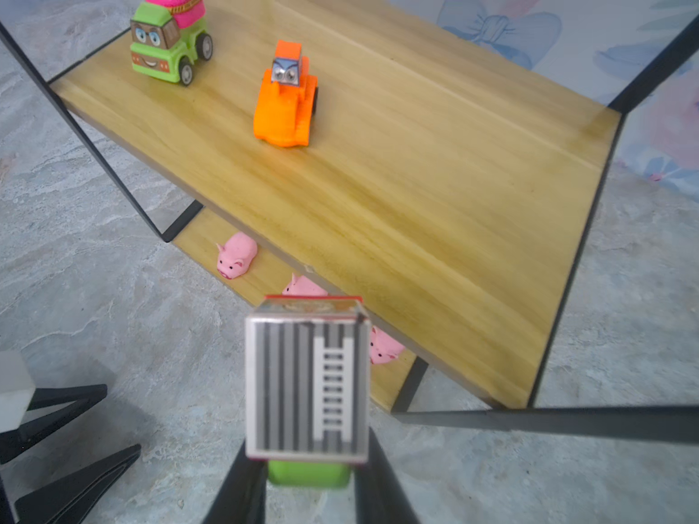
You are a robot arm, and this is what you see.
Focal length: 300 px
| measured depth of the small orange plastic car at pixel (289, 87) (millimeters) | 149 |
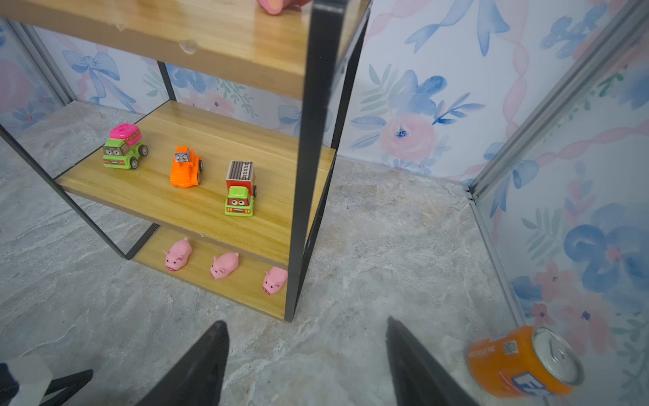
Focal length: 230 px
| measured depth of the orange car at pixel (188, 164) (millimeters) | 263 |
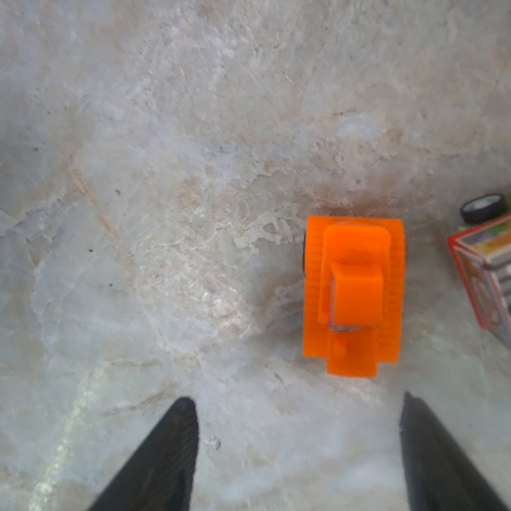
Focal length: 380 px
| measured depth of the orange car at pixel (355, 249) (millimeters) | 102 |
